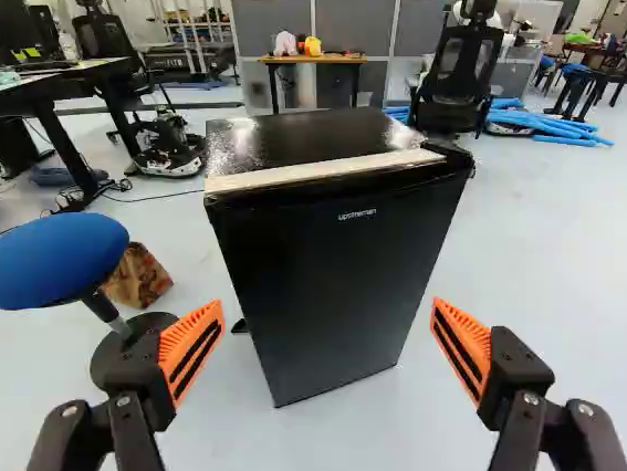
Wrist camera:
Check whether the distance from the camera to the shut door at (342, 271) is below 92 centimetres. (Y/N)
Y
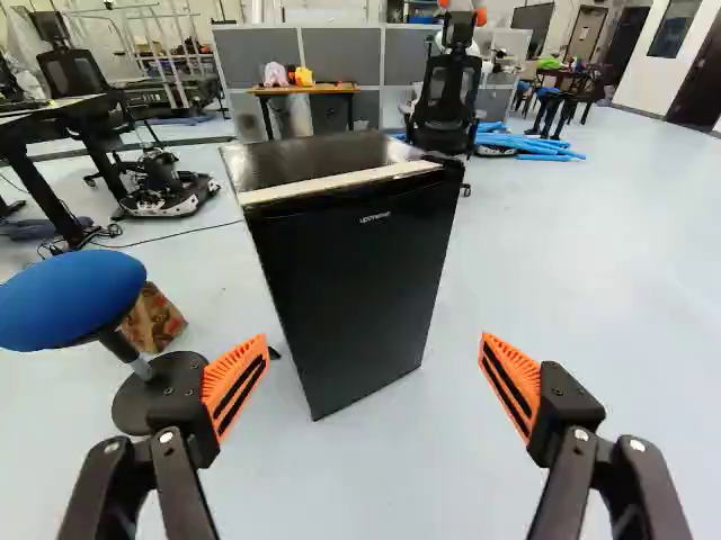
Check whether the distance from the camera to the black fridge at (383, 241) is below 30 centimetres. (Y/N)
N
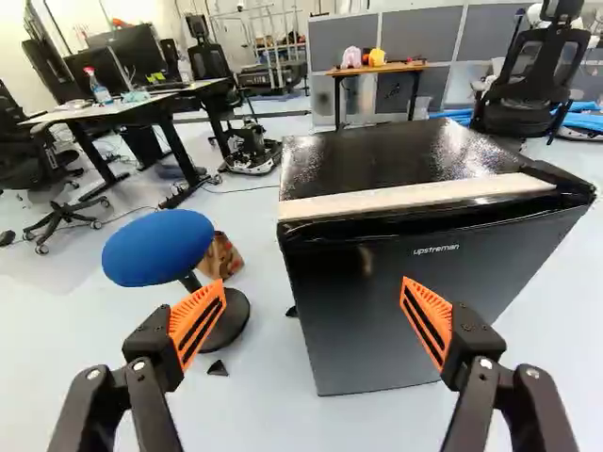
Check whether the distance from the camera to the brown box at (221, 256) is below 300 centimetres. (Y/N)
Y
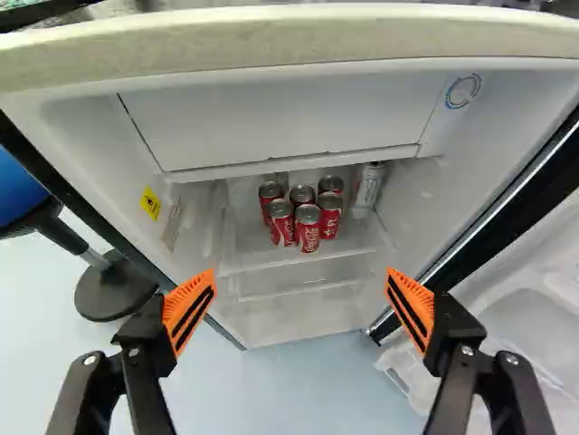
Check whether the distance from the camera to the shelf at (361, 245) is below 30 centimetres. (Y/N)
N
